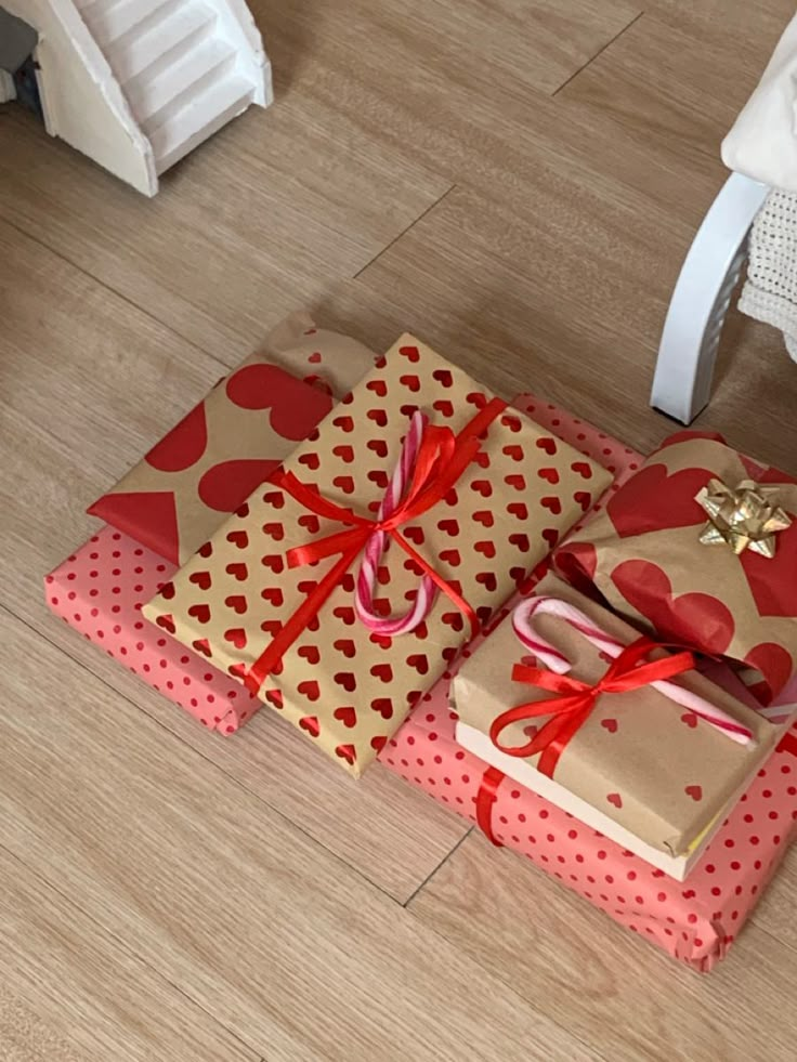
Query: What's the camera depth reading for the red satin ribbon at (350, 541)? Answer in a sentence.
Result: The estimated depth of the red satin ribbon at (350, 541) from the camera is 1.31 meters.
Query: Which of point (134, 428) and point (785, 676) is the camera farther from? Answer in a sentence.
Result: Of the pair point (134, 428) and point (785, 676), the one farther out is point (134, 428).
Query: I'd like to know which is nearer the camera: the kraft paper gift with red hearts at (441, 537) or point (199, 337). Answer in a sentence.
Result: Of the kraft paper gift with red hearts at (441, 537) and point (199, 337), the lower depth value goes to the kraft paper gift with red hearts at (441, 537).
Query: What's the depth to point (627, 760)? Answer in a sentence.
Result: The camera sees point (627, 760) at a depth of 1.21 meters.
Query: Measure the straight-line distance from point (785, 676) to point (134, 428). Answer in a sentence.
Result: As the crow flies, point (785, 676) to point (134, 428) is 0.48 meters.
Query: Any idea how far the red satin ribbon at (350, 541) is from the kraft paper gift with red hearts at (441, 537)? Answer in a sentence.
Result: The distance from the red satin ribbon at (350, 541) to the kraft paper gift with red hearts at (441, 537) is 0.05 meters.
